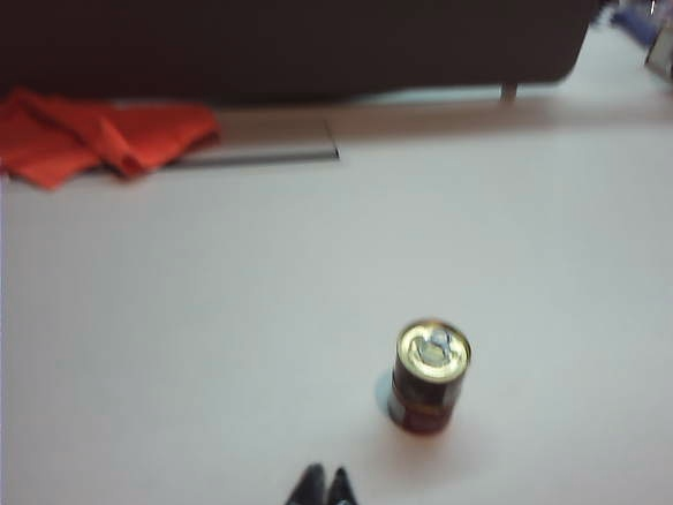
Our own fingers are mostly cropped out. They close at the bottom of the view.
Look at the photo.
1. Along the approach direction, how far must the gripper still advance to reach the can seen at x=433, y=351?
about 9.4in
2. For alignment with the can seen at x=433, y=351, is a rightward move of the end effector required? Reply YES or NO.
YES
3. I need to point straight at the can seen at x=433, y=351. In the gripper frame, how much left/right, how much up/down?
right by 1.8in, then down by 5.8in
